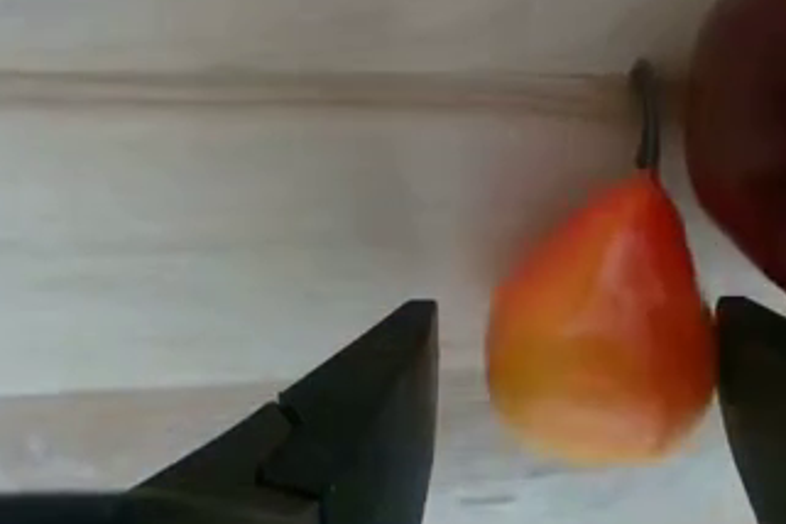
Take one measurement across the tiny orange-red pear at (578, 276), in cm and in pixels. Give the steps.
Actual size ≈ 2.6 cm
Opposite edges: (496, 295), (688, 252)
Size in pixels = √((688 - 496)² + (295 - 252)²) = 197 px
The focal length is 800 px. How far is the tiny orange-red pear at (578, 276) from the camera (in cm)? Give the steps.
Distance = focal length · actual size / size in pixels = 800 · 2.6 / 197 = 10.6 cm
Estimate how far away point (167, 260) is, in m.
0.110
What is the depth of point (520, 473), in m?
0.139
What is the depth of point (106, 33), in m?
0.097
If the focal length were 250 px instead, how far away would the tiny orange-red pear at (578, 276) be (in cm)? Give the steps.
Distance = focal length · actual size / size in pixels = 250 · 2.6 / 197 = 3.3 cm
